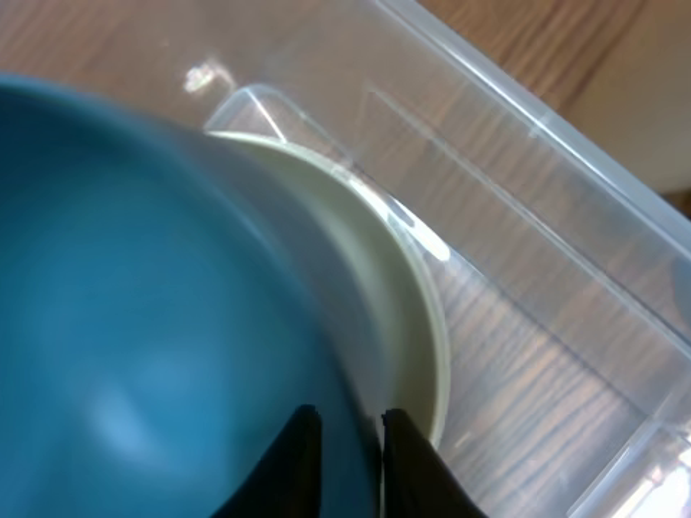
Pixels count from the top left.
Work out whether the spot at pixel (52, 338) or the spot at pixel (518, 308) is the more distant one.
the spot at pixel (518, 308)
Work out whether the spot at pixel (249, 69) or the spot at pixel (285, 432) is the more distant one.
the spot at pixel (249, 69)
Work out whether the spot at pixel (123, 79) or the spot at pixel (547, 403) is the more distant one.
the spot at pixel (123, 79)
How distant is the spot at pixel (547, 403) from the spot at pixel (467, 275) in centimeters?
7.9 centimetres
What's the z-distance of the spot at pixel (467, 275) from the camera in centimeters?
25.0 centimetres
